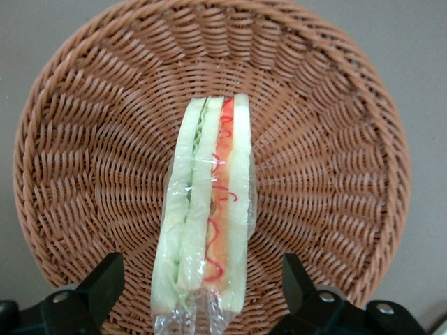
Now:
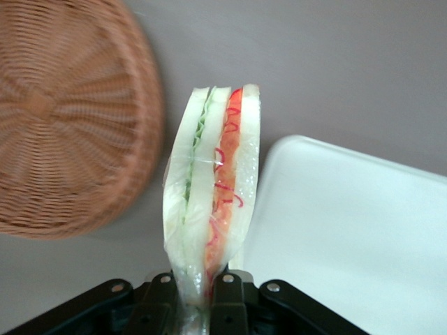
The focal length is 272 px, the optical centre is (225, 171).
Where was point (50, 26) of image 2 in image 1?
[267, 109]
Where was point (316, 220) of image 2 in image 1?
out of view
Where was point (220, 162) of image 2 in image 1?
moved
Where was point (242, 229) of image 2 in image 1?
moved
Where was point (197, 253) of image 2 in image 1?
moved
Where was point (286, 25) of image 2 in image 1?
out of view
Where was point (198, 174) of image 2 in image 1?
moved
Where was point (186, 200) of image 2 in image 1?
moved
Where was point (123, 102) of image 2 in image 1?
[312, 217]
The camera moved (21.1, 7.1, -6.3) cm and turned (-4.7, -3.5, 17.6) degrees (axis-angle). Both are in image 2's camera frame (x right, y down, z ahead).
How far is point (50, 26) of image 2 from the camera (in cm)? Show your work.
In image 1: (267, 109)
Lens distortion: small
With the camera's turn undone = (267, 109) rotated by (4.7, 3.5, -17.6) degrees = (260, 72)
Shift in x = 260 − 50 = 210 px
Pixels from centre = 260 − 225 = 35 px
Depth = (focal length × move right − pixels from centre × move ahead) ÷ shift = (272 × 21.1 − 35 × (-6.3)) ÷ 210 = (5739.2 − (-220.5)) ÷ 210 = 5959.7 ÷ 210 = 28.4 cm
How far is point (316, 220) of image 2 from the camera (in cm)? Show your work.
In image 1: out of view, so can't triangulate
Depth ≈ 34.5 cm
